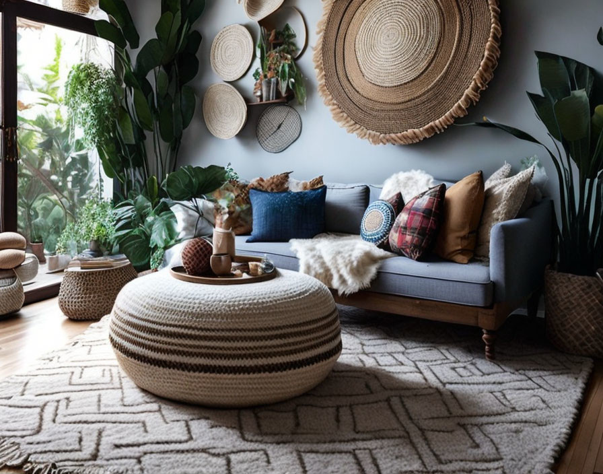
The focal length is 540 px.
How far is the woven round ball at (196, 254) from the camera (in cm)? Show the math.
Edges: (197, 237), (197, 276)
Real span ≈ 15.5 cm
Span in the image = 276 - 237 = 39 px
Depth = focal length * real span / span in the image = 540 * 15.5 / 39 = 214.6 cm
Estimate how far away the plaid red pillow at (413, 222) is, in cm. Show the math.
Edges: (441, 183), (414, 260)
Real span ≈ 40.3 cm
Span in the image = sqrt((441 - 414)^2 + (260 - 183)^2) = 82 px
Depth = focal length * real span / span in the image = 540 * 40.3 / 82 = 265.4 cm
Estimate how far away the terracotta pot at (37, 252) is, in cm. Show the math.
Edges: (41, 242), (41, 264)
Real span ≈ 14.4 cm
Span in the image = 264 - 242 = 22 px
Depth = focal length * real span / span in the image = 540 * 14.4 / 22 = 353.5 cm
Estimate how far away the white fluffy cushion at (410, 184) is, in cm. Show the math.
Edges: (380, 199), (425, 171)
Real span ≈ 30.8 cm
Span in the image = sqrt((425 - 380)^2 + (199 - 171)^2) = 53 px
Depth = focal length * real span / span in the image = 540 * 30.8 / 53 = 313.8 cm
